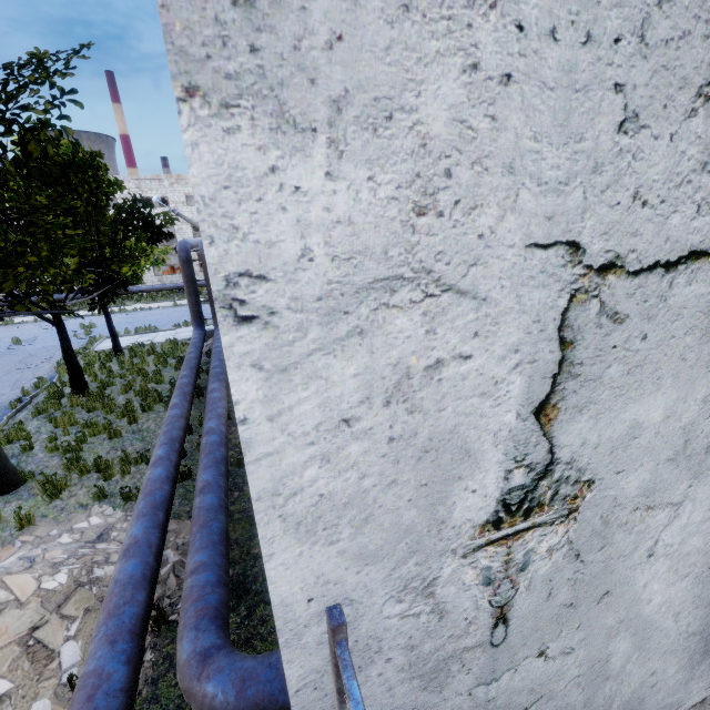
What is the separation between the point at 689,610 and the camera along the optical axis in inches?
116

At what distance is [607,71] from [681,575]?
3405 mm

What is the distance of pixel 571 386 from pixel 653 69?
1.22 metres

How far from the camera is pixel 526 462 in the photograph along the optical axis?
1690 mm

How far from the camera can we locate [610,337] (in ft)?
5.32

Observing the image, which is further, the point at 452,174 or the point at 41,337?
the point at 41,337

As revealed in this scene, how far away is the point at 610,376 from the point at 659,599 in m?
2.26

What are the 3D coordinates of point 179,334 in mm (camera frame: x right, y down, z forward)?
(-10580, -1235, 21359)

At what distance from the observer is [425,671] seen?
1.95m

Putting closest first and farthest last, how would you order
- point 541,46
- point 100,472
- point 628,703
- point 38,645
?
point 541,46, point 628,703, point 38,645, point 100,472

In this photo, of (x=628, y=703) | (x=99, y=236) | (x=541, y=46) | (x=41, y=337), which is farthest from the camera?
(x=41, y=337)

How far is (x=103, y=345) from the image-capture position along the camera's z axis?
65.6 feet

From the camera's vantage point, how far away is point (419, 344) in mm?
1296

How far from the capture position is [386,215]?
111 centimetres

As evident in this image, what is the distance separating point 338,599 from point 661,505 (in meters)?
2.13

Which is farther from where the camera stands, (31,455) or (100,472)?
(31,455)

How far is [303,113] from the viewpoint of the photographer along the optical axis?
955 mm

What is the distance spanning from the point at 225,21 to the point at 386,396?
1.14 m

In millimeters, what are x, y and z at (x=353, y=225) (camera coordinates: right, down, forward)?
(-5, -396, 1088)

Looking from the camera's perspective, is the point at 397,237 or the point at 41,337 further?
the point at 41,337

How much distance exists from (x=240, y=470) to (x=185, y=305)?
25504 millimetres

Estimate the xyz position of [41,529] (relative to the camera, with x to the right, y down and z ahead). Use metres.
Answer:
(-6.40, 3.57, 7.25)

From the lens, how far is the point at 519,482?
172 cm
